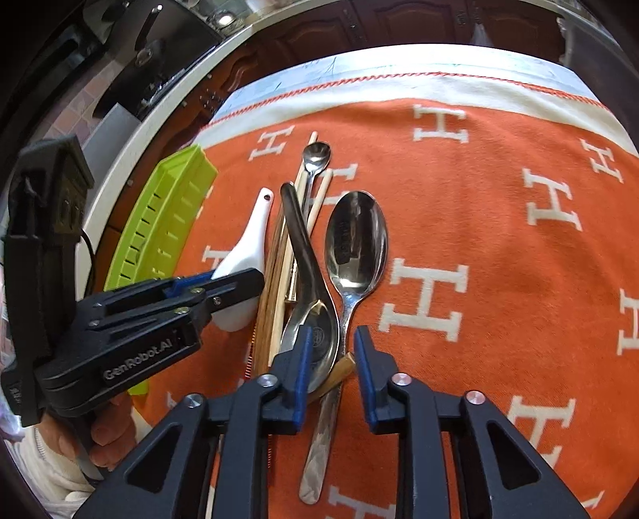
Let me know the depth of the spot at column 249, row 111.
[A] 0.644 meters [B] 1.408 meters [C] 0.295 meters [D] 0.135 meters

[C] 0.295 meters

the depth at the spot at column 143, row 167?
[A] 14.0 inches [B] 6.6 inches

[A] 14.0 inches

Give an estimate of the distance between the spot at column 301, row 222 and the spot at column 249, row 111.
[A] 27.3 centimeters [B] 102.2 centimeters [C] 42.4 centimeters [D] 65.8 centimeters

[A] 27.3 centimeters

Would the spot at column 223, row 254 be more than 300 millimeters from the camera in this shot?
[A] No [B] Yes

[A] No

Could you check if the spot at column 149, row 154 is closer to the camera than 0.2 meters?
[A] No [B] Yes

[A] No

